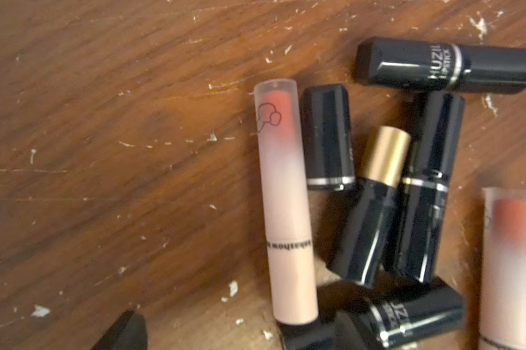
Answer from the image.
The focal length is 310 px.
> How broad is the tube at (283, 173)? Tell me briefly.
That'd be about 1.9 centimetres.
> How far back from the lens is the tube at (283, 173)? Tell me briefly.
That's 12.9 centimetres.
